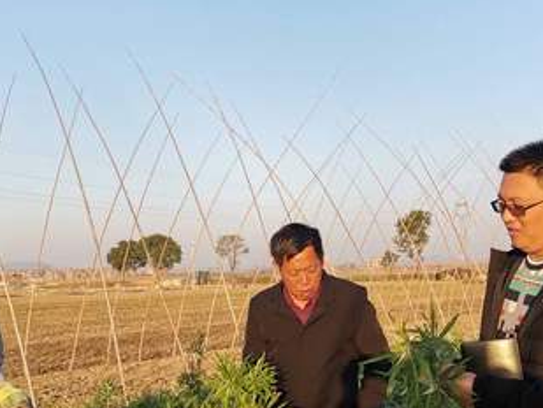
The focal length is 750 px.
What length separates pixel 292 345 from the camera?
3.25 m

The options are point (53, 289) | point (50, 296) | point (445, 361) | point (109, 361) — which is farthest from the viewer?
point (53, 289)

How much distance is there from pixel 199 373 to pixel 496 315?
4.29 m

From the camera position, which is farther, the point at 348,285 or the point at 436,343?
the point at 348,285

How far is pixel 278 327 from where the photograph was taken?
3292 mm

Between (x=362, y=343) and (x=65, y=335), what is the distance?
15.4 metres

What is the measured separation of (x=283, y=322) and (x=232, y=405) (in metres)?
0.49

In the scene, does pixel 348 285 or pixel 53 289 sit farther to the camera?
pixel 53 289

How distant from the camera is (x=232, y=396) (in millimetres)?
2905

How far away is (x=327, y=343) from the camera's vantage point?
3.23 meters

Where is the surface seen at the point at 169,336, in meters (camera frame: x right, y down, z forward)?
(-2.34, 3.07, 17.23)

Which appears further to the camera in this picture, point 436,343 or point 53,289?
point 53,289

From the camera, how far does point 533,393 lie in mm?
2000

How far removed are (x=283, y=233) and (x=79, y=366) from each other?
10097 millimetres

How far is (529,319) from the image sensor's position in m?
2.20

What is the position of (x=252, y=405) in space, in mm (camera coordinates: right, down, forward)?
(-73, 766, 2821)

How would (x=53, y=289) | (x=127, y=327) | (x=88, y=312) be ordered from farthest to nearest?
(x=53, y=289), (x=88, y=312), (x=127, y=327)

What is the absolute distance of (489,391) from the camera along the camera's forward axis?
2013 mm

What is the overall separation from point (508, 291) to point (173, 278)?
64.8m

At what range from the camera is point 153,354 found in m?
14.0

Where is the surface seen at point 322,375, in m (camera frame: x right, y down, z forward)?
(0.22, 0.74, 3.20)

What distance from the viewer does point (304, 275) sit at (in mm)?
3193

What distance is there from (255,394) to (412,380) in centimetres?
91
